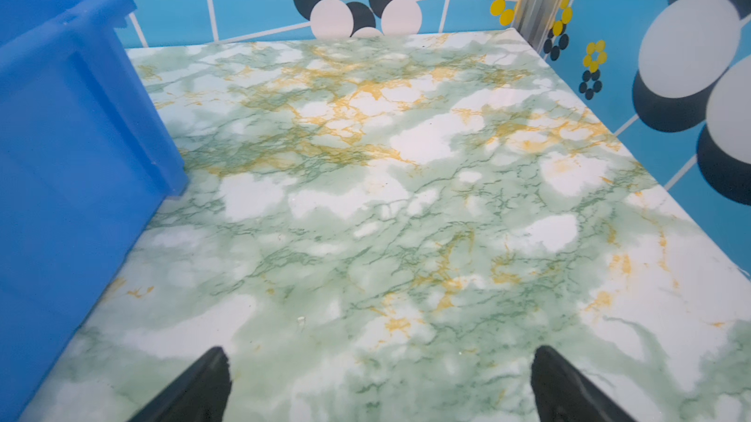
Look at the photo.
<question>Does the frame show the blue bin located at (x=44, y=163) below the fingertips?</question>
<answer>no</answer>
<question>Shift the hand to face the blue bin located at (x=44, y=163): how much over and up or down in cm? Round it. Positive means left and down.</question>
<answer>(+15, -4)</answer>
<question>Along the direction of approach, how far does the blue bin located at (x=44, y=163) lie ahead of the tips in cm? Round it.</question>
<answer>6</answer>
